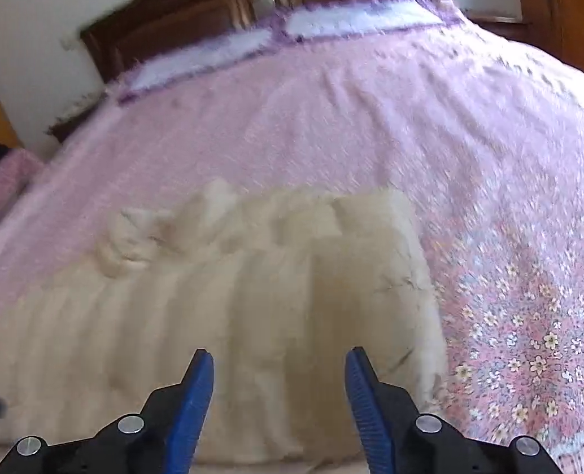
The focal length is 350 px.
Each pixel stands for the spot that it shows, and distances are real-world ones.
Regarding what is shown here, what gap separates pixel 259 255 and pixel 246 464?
13.8 cm

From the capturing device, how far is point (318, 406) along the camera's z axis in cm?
17.0

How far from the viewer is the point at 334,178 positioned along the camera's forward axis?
1.305 ft

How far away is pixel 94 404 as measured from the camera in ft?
0.674

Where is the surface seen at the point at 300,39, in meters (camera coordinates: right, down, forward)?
(0.039, -0.777, 1.212)

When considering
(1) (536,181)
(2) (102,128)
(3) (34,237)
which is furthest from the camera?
(2) (102,128)

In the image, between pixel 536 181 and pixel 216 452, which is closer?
pixel 216 452

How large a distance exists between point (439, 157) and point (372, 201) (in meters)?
0.186

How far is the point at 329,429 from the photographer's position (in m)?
0.163

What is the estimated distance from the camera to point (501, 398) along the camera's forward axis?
0.168 m

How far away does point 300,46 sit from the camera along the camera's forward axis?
117.9cm

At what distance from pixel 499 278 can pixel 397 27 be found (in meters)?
1.313

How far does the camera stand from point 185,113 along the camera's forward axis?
0.828m

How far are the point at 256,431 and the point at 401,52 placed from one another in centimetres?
99.3

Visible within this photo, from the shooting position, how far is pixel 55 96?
1788 mm

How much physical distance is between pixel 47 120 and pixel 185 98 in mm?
1674

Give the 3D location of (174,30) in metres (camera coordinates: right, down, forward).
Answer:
(-0.606, -1.130, 1.566)

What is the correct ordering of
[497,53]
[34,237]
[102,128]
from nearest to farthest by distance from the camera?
[34,237]
[497,53]
[102,128]

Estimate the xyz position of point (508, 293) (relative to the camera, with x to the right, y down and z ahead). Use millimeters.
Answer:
(162, 38, 222)

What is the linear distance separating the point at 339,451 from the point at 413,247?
0.432 feet

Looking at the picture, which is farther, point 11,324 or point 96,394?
point 11,324

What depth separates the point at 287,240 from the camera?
255mm
